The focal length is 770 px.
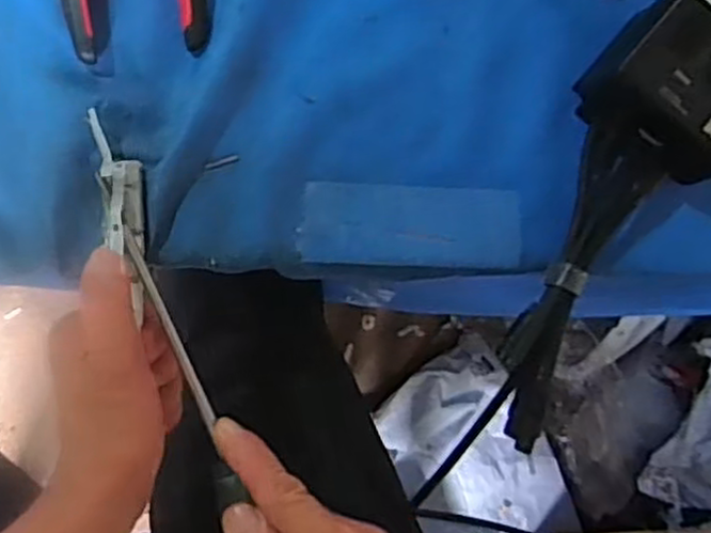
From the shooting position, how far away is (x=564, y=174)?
1.405 ft

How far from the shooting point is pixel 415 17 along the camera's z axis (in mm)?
417

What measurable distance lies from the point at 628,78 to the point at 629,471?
0.700 metres

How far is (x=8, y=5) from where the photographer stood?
1.181 ft

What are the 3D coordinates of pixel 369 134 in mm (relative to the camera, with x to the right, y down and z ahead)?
(5, -70, 408)

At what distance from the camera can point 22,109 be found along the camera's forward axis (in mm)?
355

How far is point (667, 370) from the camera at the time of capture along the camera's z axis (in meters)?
0.999

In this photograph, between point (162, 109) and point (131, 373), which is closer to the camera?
point (131, 373)

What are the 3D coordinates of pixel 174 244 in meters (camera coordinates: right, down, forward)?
(-0.090, -0.011, 0.369)

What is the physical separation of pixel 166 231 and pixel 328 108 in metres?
0.107

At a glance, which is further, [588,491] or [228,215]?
[588,491]

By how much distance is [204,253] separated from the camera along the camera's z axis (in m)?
0.375

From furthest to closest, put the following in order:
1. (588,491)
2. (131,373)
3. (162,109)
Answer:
(588,491)
(162,109)
(131,373)

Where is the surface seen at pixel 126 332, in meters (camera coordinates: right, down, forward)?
(-0.102, 0.029, 0.329)

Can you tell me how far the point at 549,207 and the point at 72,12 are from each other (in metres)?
0.262

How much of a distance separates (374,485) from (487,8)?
29.5 cm

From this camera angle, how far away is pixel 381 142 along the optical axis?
410mm

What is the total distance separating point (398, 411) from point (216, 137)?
2.314 feet

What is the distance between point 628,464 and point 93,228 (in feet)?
2.643

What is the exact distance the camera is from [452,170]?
0.419 metres

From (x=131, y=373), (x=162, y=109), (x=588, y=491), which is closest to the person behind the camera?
(x=131, y=373)

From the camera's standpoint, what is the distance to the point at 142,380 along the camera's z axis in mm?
329
